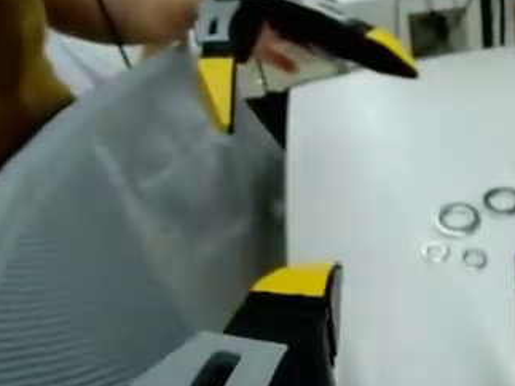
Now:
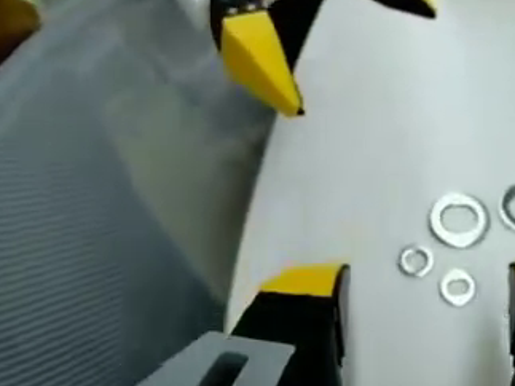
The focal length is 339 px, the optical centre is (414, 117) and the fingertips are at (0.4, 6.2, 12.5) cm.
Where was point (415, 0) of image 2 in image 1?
[398, 64]
